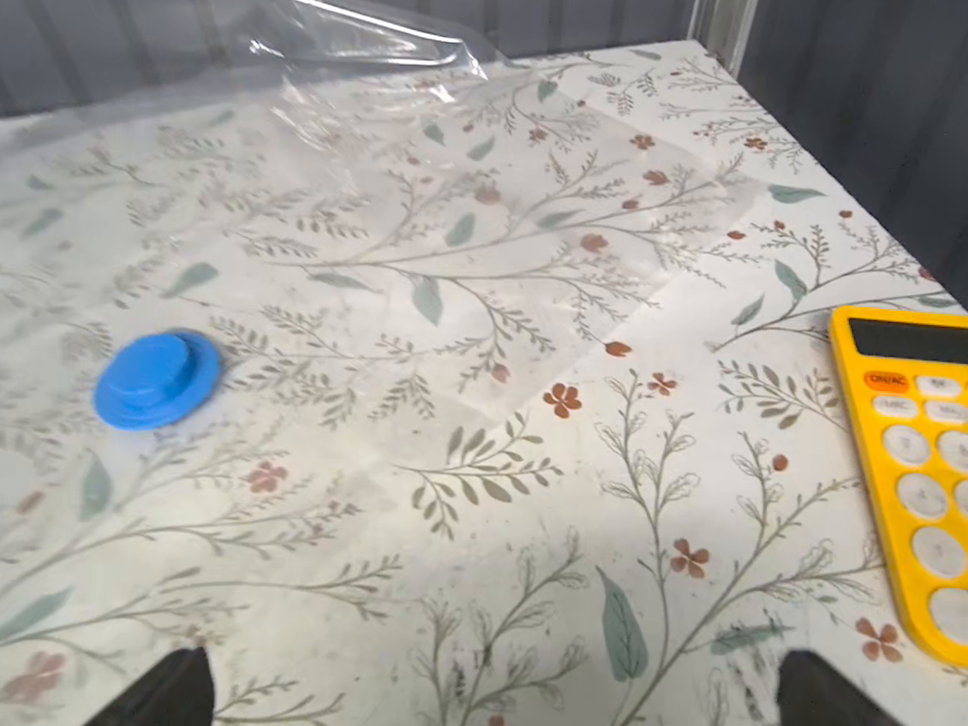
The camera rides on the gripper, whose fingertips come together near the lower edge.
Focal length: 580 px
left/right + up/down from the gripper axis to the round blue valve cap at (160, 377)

14.1 cm to the left, 2.7 cm down

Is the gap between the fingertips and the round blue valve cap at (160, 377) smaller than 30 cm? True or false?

true

